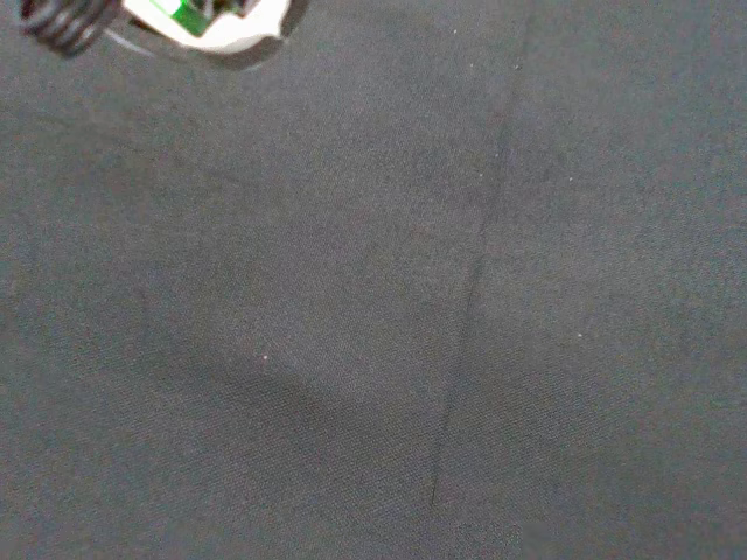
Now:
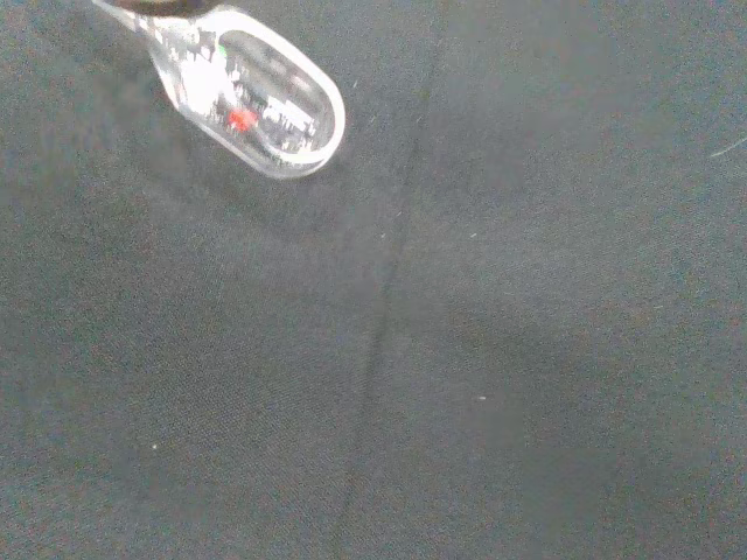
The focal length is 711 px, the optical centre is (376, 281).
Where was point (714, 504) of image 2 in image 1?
out of view
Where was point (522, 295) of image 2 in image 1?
[624, 239]
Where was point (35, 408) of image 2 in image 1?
[155, 315]
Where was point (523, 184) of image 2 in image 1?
[628, 129]
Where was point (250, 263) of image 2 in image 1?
[354, 192]
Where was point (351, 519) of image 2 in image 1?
[448, 442]
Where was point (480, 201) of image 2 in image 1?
[583, 143]
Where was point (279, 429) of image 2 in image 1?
[380, 352]
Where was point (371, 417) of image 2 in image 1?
[469, 347]
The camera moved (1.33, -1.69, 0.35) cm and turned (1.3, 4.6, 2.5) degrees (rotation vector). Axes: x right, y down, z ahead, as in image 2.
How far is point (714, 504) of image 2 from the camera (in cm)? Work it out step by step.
In image 1: out of view, so can't triangulate
Depth by eye ≈ 23.2 cm
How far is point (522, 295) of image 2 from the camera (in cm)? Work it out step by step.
In image 1: (624, 239)
Lens distortion: small
Without the rotation = (624, 239) rotated by (-1.3, -4.6, -2.5) degrees = (560, 247)
Parallax in y = 247 − 295 = -48 px
Pixels from centre = 247 − 281 = -34 px
Depth = (focal length × move down − pixels from centre × move ahead) ÷ parallax = (711 × (-1.69) − (-34) × 0.35) ÷ (-48) = (-1201.59 − (-11.9)) ÷ (-48) = -1189.69 ÷ (-48) = 24.8 cm
